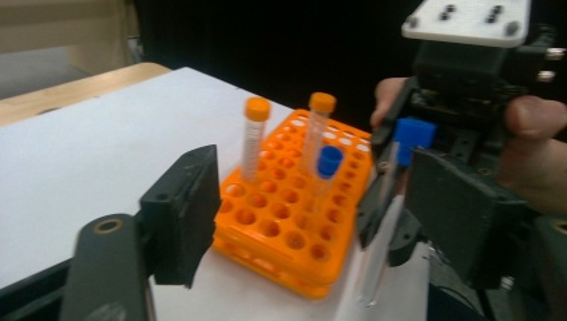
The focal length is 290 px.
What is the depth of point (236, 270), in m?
0.25
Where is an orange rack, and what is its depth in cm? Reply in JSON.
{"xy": [284, 241], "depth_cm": 22.9}
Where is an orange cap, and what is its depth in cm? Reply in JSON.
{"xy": [257, 110], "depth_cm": 22.4}
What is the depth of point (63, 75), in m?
1.78
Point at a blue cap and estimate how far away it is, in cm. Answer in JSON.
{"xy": [413, 134], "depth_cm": 13.1}
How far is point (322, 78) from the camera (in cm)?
108.7
